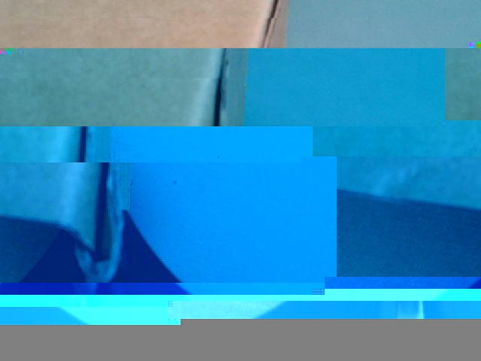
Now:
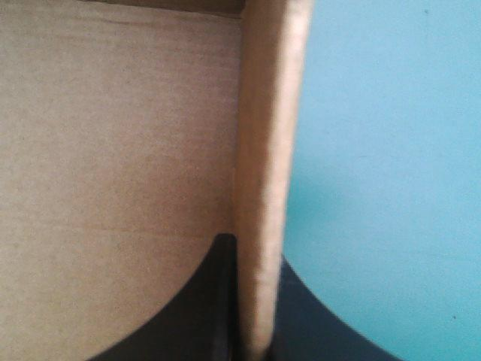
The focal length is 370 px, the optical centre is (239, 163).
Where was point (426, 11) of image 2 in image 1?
[374, 19]
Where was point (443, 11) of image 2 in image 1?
[383, 19]
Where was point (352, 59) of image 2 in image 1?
[338, 38]
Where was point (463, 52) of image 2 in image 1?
[393, 38]
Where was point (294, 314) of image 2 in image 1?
on the gripper
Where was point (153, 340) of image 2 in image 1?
on the gripper
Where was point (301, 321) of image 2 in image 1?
on the gripper
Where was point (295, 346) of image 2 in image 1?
on the gripper
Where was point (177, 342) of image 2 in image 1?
on the gripper
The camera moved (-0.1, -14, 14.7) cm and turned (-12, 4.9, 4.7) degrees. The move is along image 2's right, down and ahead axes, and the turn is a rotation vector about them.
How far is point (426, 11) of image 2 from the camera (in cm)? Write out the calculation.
In image 1: (374, 19)
Lens distortion: small
Corrected for the turn = (374, 19) rotated by (12, -4.9, -4.7) degrees = (336, -85)
Disparity in y = -85 - 11 = -96 px
Pixels from centre = -85 - 163 = -248 px
Depth = (focal length * move down - pixels from centre * move ahead) / disparity = (370 * (-14) - (-248) * 14.7) / (-96) = (-5180 - (-3645.6)) / (-96) = -1534.4 / (-96) = 16.0 cm
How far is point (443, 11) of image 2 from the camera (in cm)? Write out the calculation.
In image 1: (383, 19)
Lens distortion: small
Corrected for the turn = (383, 19) rotated by (12, -4.9, -4.7) degrees = (345, -85)
Disparity in x = 345 - 443 = -98 px
Pixels from centre = 345 - 239 = 106 px
Depth = (focal length * move right - pixels from centre * move ahead) / disparity = (370 * (-0.1) - 106 * 14.7) / (-98) = (-37 - 1558.2) / (-98) = -1595.2 / (-98) = 16.3 cm
